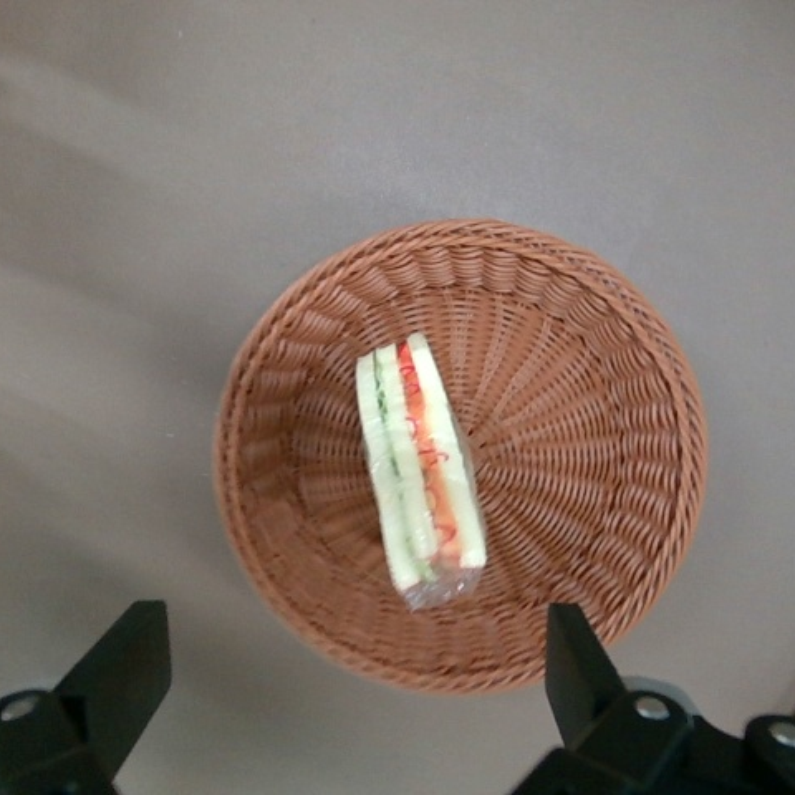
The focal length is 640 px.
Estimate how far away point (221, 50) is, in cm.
39.6
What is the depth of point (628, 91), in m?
0.40
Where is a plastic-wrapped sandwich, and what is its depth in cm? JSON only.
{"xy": [433, 529], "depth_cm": 32.2}
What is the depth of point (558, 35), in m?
0.39
